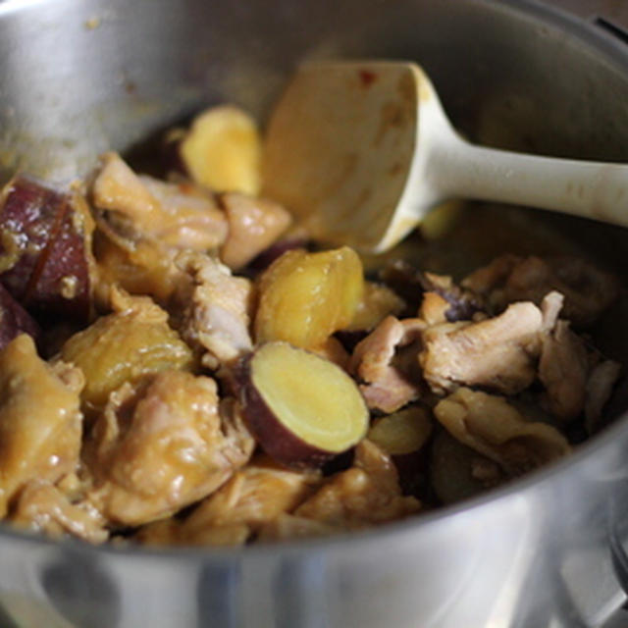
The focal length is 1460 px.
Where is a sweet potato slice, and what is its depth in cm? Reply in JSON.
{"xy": [300, 405], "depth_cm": 44.7}
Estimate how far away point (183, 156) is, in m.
0.595
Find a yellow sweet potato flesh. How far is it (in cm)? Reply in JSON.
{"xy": [125, 350], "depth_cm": 47.3}
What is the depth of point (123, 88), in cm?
59.1
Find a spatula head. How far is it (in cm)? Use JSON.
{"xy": [345, 149], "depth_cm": 59.0}
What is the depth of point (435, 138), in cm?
55.9
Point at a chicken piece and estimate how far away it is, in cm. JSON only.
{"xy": [163, 447], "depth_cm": 43.6}
